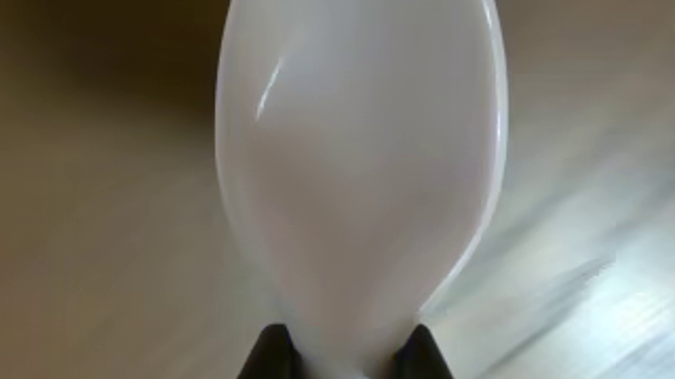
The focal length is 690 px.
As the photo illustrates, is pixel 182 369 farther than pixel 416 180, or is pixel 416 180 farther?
pixel 182 369

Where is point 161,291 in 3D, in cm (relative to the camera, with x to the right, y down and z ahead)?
(-3.4, 2.0, 13.6)

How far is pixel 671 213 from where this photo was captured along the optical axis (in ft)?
0.41

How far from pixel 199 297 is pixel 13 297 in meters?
0.04

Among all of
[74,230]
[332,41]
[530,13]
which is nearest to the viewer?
[332,41]

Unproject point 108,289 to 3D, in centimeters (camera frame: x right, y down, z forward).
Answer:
(-4.5, 1.9, 13.6)

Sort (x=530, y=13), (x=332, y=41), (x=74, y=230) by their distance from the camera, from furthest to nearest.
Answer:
1. (x=74, y=230)
2. (x=530, y=13)
3. (x=332, y=41)

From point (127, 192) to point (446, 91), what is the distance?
0.07m

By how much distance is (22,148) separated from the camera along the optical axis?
12.5 cm

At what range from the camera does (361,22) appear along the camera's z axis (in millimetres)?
86

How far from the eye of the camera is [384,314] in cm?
9.9

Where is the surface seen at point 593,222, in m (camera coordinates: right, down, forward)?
(0.047, 0.006, 0.125)

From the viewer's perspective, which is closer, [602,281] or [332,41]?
[332,41]

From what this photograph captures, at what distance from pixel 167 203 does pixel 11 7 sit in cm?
4.3

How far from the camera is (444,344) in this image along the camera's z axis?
137mm

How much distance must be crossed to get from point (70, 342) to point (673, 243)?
118mm

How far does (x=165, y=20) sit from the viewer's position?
0.374ft

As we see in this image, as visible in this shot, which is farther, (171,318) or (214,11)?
(171,318)

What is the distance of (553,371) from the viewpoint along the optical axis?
0.14 meters

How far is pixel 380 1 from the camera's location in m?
0.09

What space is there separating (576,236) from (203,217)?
69 mm

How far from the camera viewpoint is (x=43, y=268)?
0.442ft
